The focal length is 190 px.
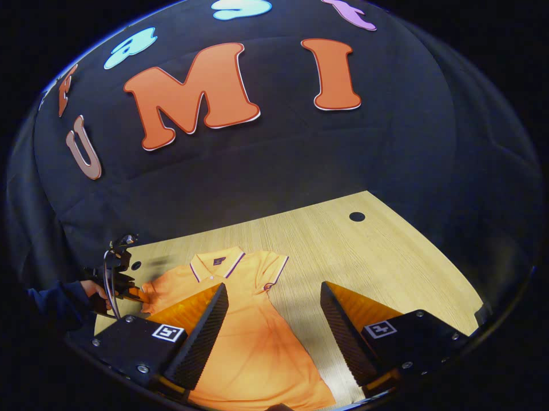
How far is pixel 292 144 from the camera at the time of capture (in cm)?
50.9

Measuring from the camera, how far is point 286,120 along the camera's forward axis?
457 millimetres

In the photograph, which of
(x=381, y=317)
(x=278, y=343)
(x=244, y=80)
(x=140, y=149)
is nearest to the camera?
(x=381, y=317)

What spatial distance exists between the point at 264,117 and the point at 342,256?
0.464 meters

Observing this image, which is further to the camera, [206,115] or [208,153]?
[208,153]

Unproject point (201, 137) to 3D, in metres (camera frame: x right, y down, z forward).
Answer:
(-0.198, -0.214, 0.445)

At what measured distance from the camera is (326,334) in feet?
0.846

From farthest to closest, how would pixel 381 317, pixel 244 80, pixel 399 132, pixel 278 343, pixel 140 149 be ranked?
1. pixel 399 132
2. pixel 140 149
3. pixel 244 80
4. pixel 278 343
5. pixel 381 317

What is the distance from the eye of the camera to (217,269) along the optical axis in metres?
0.467

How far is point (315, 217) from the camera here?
0.624m

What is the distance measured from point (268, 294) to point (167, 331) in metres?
0.355

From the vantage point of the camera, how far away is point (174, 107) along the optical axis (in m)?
0.368

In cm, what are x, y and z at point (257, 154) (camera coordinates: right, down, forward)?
(-4.9, -16.8, 51.0)

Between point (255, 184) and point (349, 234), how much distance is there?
339 millimetres

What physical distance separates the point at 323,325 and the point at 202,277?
345mm

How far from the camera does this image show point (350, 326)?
2.98 inches

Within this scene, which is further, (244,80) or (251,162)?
(251,162)

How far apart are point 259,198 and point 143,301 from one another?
1.711 ft

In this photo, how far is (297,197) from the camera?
2.105 ft

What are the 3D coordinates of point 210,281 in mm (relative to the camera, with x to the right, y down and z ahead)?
(-172, 230, 434)

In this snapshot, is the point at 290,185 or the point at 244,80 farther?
the point at 290,185

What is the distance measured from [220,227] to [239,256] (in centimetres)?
20.5

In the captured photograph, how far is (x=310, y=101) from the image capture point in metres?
0.427
